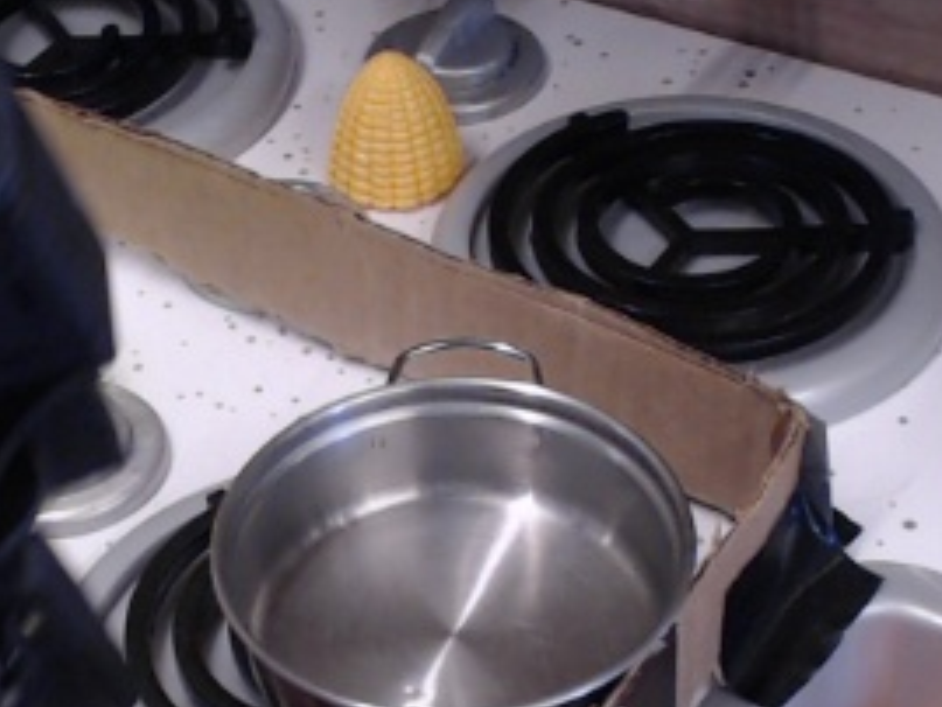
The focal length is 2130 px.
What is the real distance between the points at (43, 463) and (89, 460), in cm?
0.9
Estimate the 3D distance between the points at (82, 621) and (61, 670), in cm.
2.1
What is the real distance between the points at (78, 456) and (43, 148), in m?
0.092
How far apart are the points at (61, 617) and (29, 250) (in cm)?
6.0
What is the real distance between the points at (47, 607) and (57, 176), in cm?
6.6
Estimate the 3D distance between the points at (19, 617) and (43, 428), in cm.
7.3
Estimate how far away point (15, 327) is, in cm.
31.7
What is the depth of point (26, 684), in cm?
35.8
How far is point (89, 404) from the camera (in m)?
0.391
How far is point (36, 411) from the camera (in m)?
0.324
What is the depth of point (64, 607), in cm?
33.2
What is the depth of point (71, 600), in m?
0.337
